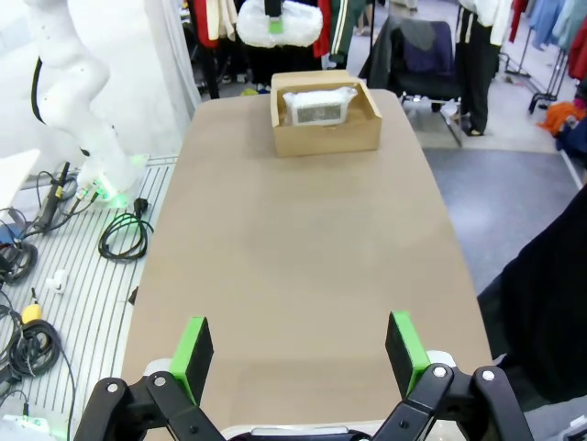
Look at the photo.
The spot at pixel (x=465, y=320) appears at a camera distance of 19.1 in.
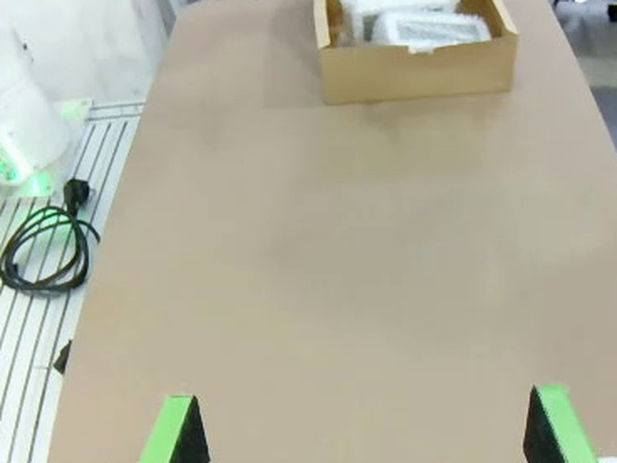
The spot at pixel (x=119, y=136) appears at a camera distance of 38.8 in.
